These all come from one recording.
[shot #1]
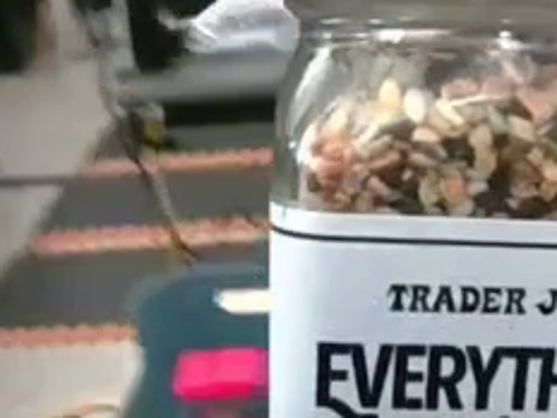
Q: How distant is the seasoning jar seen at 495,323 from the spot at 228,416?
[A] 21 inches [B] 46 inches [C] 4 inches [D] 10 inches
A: [A]
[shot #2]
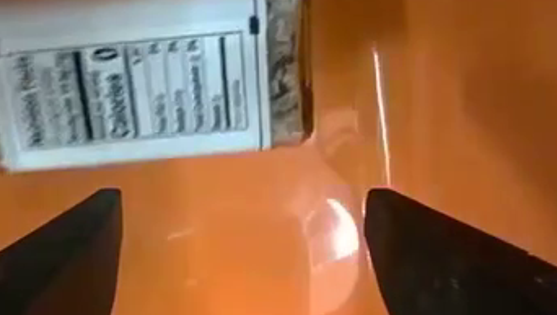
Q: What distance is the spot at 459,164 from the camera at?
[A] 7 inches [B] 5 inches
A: [A]
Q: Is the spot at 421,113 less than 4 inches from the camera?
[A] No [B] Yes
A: [A]
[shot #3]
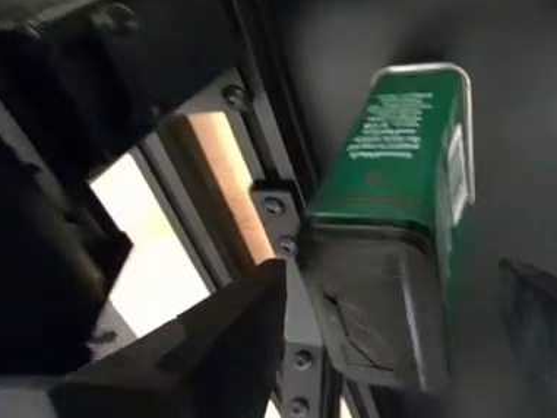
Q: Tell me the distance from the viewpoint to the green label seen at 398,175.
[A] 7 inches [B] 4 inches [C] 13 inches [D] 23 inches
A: [B]
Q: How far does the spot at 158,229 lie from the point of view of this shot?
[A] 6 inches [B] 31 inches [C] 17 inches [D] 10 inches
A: [D]
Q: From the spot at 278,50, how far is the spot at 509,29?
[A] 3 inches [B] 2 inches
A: [A]
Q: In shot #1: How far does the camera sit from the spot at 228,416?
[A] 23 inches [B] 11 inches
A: [A]
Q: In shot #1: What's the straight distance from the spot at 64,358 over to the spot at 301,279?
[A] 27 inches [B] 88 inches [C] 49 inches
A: [B]
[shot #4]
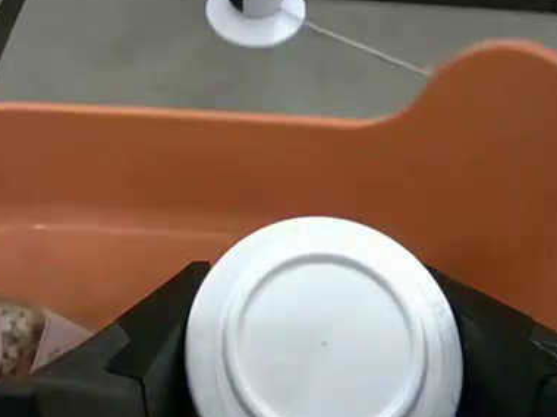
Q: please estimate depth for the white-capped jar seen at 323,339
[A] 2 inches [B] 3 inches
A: [B]
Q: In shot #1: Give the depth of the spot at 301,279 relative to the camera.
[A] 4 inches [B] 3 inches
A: [B]
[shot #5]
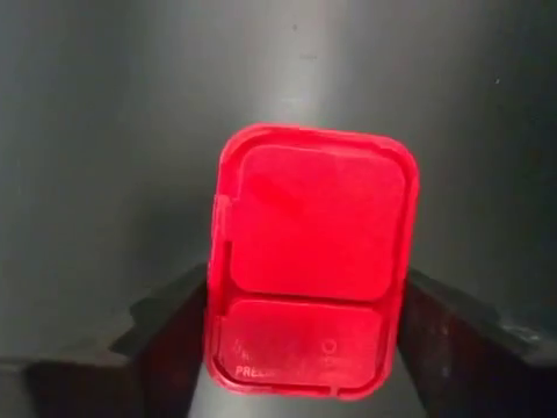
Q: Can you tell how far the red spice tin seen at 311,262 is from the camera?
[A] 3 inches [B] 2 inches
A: [A]
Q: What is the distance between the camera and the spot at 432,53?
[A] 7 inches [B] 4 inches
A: [A]
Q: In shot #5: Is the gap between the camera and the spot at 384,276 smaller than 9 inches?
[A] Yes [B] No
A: [A]
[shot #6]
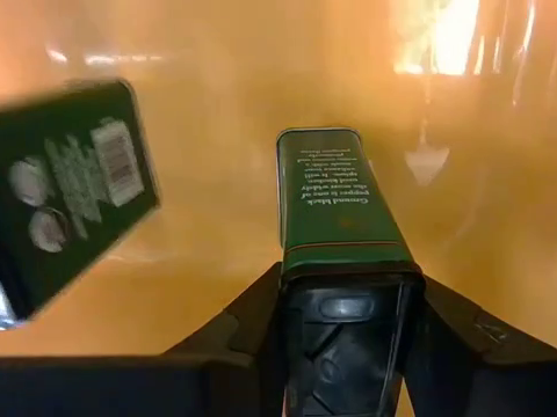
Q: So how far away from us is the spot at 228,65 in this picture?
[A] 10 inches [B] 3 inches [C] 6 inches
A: [C]
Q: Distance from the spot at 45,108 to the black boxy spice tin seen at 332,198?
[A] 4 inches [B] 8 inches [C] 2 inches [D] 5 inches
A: [A]
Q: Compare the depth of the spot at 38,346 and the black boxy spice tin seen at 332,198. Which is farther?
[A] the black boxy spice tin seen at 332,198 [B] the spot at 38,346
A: [B]
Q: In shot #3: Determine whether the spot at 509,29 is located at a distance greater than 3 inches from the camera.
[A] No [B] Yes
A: [B]
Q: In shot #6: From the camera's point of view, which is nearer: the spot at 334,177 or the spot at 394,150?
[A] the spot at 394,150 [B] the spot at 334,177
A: [B]
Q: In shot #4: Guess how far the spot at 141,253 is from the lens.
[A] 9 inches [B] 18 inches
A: [A]
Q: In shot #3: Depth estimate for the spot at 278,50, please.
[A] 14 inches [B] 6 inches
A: [B]
